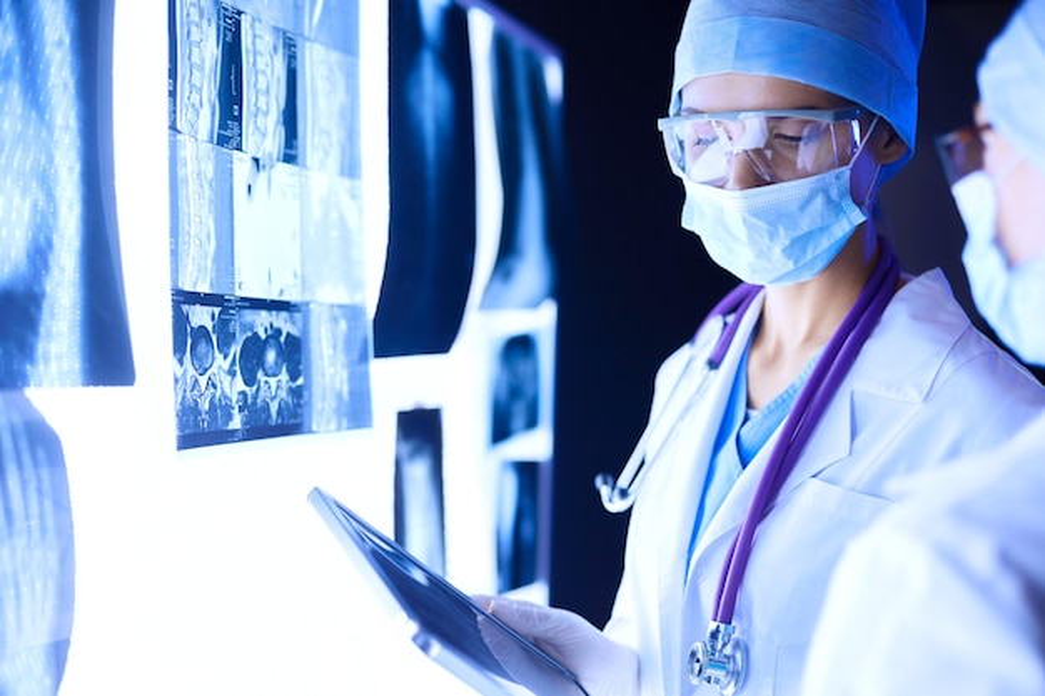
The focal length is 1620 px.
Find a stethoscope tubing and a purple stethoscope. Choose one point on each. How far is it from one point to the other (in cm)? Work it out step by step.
Stethoscope tubing: pixel (807, 419), depth ≈ 111.7 cm
Purple stethoscope: pixel (782, 458), depth ≈ 110.7 cm
Difference in the image plane ≈ 3.2 cm
Depth difference = 111.7 - 110.7 = 1.0 cm
Total distance = sqrt(difference in the image plane^2 + depth difference^2) = sqrt(3.2^2 + 1.0^2) = 3.4 cm
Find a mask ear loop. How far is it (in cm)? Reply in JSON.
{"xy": [863, 171], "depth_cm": 116.1}
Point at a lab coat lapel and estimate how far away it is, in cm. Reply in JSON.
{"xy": [690, 486], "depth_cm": 116.5}
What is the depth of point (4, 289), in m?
0.908
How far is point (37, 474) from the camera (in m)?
0.929
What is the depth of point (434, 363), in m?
1.343
